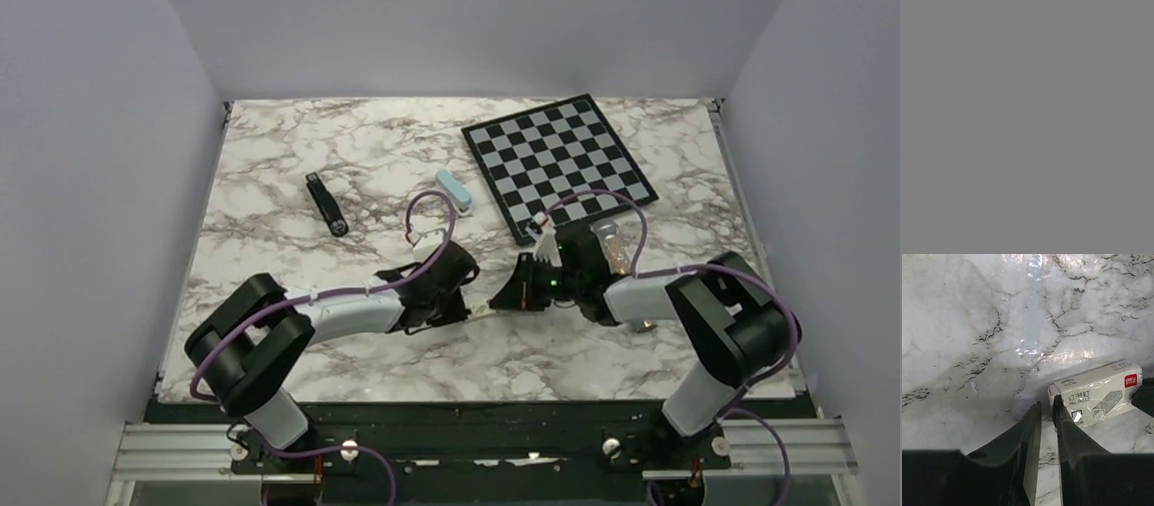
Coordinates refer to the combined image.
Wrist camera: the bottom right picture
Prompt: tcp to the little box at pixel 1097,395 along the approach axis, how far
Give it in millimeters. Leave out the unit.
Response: 6

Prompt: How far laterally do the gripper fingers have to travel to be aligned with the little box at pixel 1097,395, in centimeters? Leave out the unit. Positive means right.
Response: 3.0

